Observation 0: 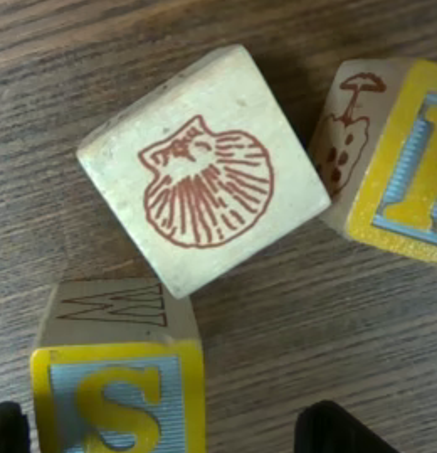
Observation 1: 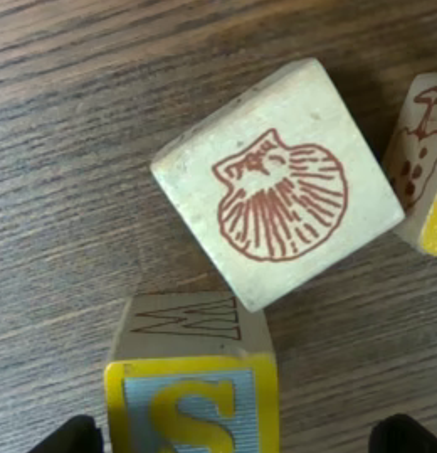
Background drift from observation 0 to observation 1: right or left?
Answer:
Right
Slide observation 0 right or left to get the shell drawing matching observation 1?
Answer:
Right
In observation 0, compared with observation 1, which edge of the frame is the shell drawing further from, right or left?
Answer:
Right
